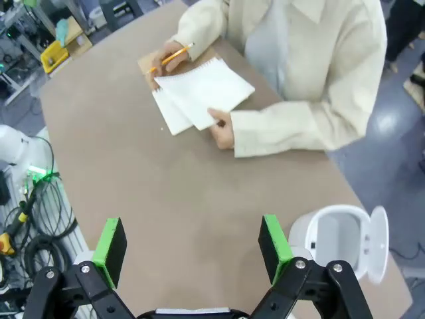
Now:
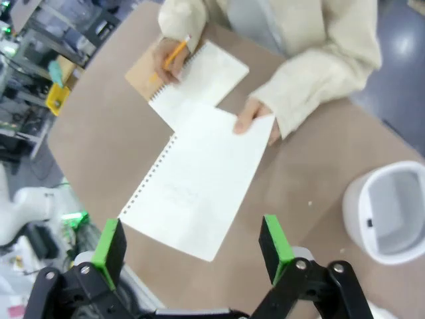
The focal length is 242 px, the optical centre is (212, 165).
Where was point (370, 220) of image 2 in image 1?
[313, 243]
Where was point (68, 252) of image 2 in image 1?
[20, 203]
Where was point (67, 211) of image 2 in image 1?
[35, 164]
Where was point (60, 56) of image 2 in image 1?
[71, 17]
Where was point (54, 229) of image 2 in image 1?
[15, 176]
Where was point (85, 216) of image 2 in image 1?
[49, 175]
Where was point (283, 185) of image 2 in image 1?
[246, 199]
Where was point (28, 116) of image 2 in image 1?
[17, 62]
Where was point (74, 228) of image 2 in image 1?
[34, 182]
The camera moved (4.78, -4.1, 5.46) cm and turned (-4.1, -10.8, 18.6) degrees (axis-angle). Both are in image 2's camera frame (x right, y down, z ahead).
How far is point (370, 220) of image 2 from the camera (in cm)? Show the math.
Same point in image 1: (313, 243)
Lens distortion: too large to triangulate
Depth by eye ≈ 26.0 cm
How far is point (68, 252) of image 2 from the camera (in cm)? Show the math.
Same point in image 1: (20, 203)
Lens distortion: too large to triangulate
Depth by eye ≈ 69.2 cm
